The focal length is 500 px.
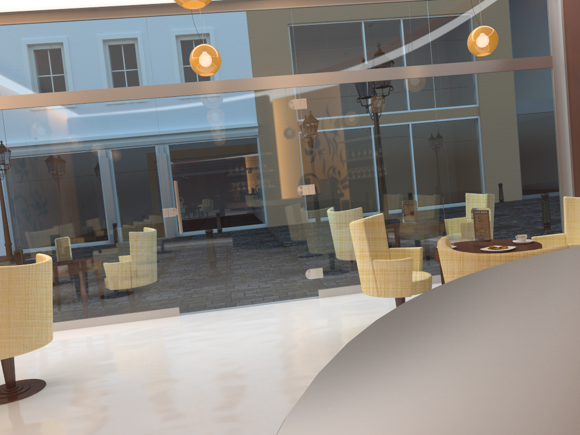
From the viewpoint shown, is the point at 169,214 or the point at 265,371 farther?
the point at 169,214

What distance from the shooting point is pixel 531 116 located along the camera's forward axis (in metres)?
6.21

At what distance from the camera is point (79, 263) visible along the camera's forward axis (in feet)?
18.5

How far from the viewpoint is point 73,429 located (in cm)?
312

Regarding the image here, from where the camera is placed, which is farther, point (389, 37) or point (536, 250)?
point (389, 37)

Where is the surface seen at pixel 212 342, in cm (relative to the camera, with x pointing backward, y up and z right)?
(-463, -116, -72)

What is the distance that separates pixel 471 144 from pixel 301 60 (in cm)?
230

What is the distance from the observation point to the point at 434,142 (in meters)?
6.08

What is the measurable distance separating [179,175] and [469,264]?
4.08 metres

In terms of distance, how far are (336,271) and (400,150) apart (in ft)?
5.41

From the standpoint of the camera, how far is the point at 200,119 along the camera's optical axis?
5728 mm

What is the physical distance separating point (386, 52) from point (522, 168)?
87.2 inches

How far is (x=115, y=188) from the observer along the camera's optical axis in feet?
18.5

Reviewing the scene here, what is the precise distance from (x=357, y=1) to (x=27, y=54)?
374 centimetres

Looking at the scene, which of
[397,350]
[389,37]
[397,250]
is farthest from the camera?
[389,37]

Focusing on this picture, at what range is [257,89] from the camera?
5.78 metres

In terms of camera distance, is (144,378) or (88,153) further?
(88,153)

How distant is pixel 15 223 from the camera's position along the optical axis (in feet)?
18.2

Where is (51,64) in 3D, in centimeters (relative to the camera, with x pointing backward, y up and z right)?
(-550, 168, -262)

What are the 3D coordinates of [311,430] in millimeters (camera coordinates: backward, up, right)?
(-553, -235, 24)

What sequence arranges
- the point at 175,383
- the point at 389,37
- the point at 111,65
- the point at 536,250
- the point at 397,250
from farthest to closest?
the point at 389,37, the point at 111,65, the point at 397,250, the point at 175,383, the point at 536,250

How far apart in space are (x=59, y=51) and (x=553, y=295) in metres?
5.79

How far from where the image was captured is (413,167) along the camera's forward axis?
19.9 feet
